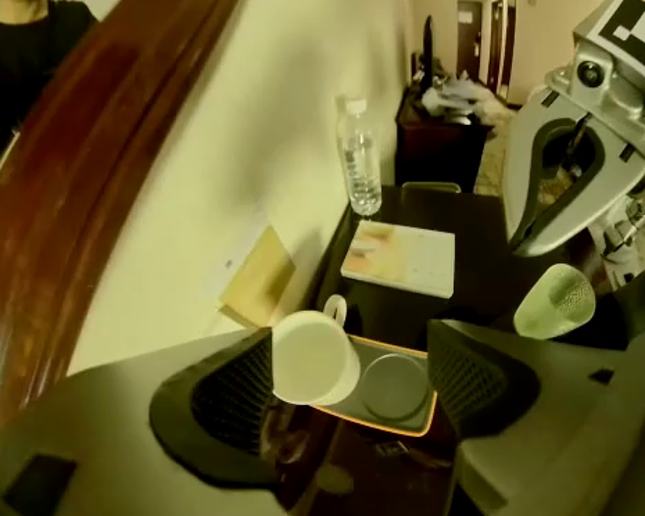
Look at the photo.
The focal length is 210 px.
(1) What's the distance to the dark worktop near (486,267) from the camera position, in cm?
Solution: 29.0 cm.
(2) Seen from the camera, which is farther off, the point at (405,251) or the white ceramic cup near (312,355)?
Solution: The point at (405,251).
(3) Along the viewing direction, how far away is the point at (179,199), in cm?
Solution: 13.8 cm.
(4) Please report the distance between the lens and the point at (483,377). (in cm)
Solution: 6.3 cm.
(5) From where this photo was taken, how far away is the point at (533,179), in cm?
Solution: 8.2 cm.
